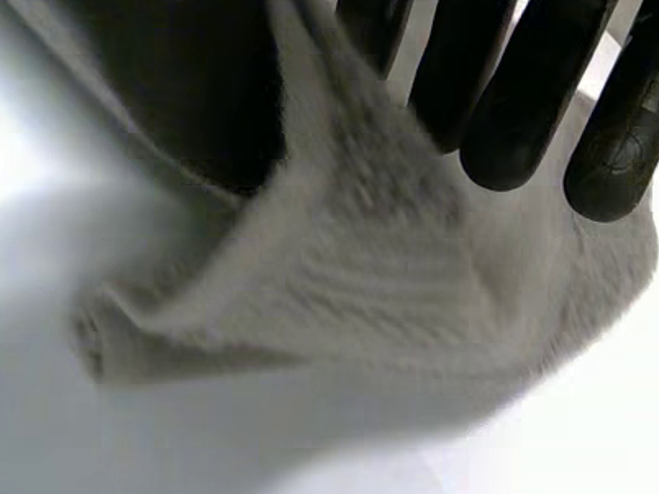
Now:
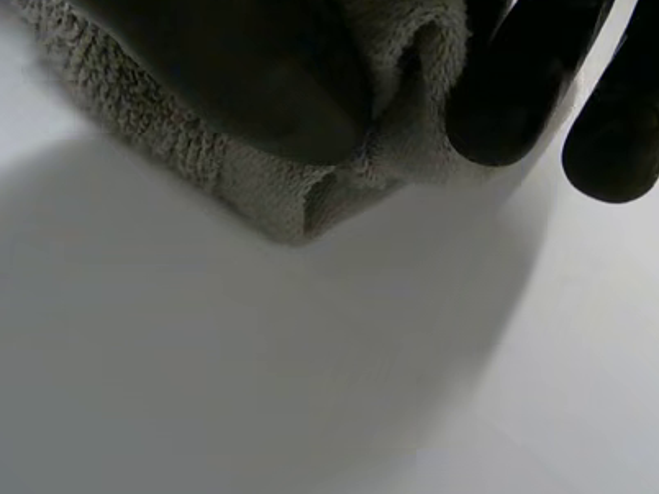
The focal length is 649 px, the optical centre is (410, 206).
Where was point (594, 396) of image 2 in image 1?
out of view
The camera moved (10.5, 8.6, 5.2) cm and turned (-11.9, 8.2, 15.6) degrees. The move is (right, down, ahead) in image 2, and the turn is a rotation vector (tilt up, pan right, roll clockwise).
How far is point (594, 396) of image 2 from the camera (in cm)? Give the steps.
Match in image 1: out of view, so can't triangulate
Depth by eye: about 14.7 cm
